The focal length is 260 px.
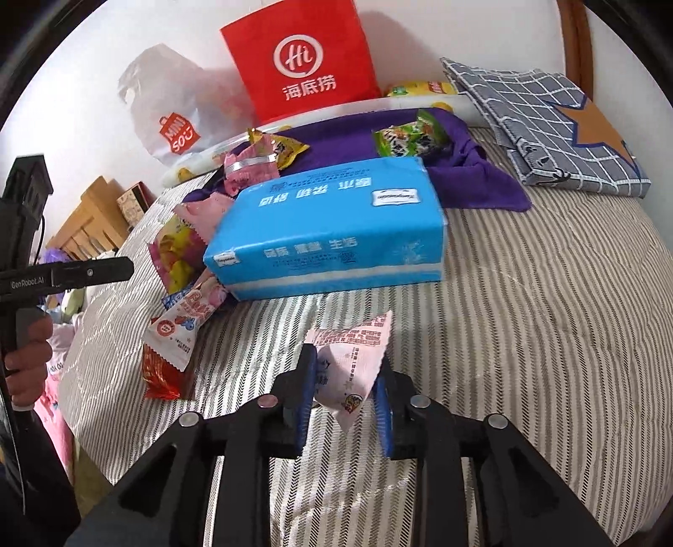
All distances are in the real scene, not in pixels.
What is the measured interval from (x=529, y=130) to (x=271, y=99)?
41.8cm

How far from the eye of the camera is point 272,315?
0.19 m

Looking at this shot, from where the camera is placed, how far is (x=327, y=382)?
0.347 feet

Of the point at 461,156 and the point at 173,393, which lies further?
the point at 461,156

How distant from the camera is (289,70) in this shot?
0.32 m

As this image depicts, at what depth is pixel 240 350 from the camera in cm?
17.4

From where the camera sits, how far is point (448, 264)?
17.7 centimetres

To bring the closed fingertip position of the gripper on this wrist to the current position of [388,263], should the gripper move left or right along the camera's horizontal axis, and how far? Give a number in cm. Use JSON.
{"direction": "right", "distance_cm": 2.7}

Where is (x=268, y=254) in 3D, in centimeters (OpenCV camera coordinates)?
(-4.5, -2.0, 15.3)

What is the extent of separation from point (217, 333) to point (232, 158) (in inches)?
8.35

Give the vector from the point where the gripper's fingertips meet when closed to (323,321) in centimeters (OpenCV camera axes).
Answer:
(-1.4, -1.3, 4.3)

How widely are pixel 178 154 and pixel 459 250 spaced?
0.57 meters

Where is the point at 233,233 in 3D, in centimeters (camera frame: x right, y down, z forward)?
(-7.4, -3.6, 16.2)

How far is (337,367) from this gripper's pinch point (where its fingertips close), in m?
0.02

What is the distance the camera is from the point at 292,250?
14.9 centimetres

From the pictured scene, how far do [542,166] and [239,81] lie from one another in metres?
0.59

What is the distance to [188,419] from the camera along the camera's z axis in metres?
0.06

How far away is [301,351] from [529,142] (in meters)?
0.29

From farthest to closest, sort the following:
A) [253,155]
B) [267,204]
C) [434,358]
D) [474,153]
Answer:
[253,155]
[474,153]
[267,204]
[434,358]

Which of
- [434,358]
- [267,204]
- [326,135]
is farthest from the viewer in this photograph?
[326,135]

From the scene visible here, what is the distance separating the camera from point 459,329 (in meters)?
0.15

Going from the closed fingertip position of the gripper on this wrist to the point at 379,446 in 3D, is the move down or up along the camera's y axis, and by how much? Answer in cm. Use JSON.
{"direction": "down", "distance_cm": 4.8}

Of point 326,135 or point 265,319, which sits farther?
point 326,135

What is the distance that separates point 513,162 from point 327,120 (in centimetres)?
27.4

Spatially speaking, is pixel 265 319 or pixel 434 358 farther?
pixel 265 319

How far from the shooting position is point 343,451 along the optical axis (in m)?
0.12

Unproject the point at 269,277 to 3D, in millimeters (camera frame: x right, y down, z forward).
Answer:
(-49, -7, 171)
